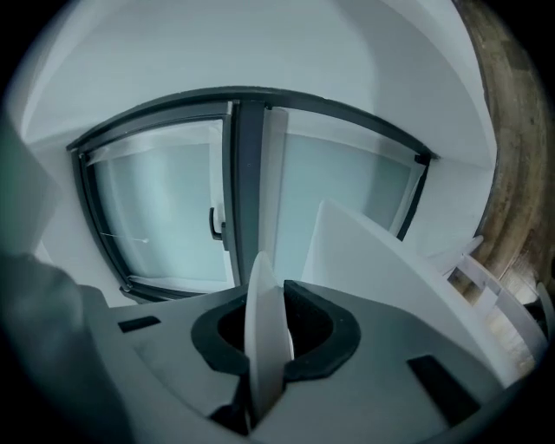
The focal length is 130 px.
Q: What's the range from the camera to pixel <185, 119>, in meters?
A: Approximately 0.243 meters.
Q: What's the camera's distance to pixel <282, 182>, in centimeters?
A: Approximately 40.2 centimeters.
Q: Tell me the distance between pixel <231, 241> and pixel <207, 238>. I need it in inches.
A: Looks like 5.3 inches.
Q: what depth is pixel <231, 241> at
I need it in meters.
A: I'd say 0.400 meters.
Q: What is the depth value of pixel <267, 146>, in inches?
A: About 13.3 inches from the camera.
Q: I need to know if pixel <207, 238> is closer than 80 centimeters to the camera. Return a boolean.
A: true
